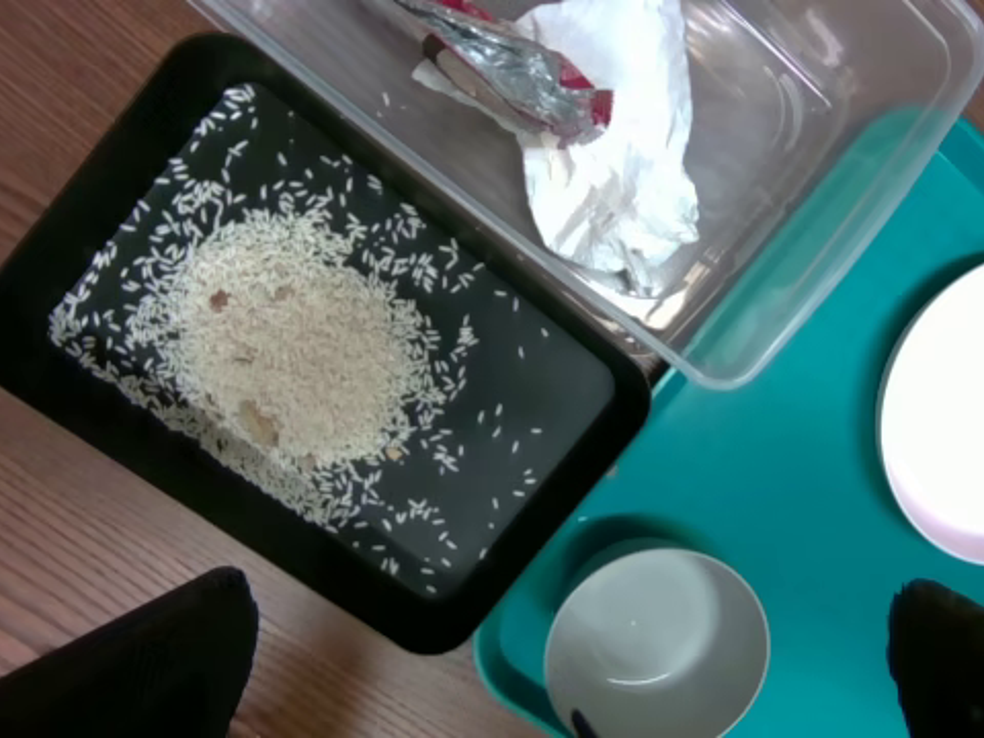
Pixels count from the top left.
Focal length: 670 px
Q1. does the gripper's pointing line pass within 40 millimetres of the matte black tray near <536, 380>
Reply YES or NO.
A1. NO

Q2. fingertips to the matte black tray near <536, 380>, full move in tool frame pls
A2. left by 22 millimetres, down by 91 millimetres, forward by 252 millimetres

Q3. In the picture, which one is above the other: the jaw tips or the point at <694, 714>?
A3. the jaw tips

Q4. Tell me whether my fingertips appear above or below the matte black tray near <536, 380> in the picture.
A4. below

